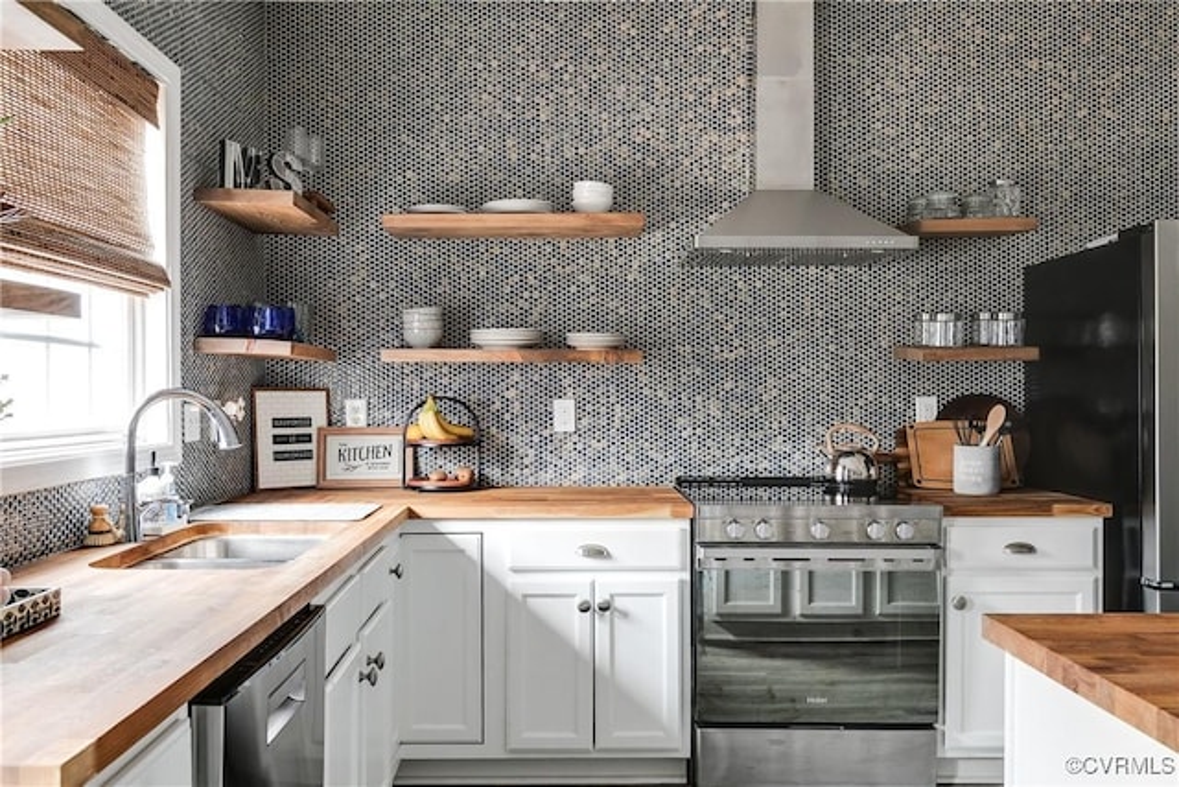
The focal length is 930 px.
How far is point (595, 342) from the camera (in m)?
3.266
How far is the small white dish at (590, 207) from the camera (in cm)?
321.5
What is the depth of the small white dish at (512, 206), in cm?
319.7
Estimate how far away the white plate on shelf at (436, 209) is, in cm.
321.5
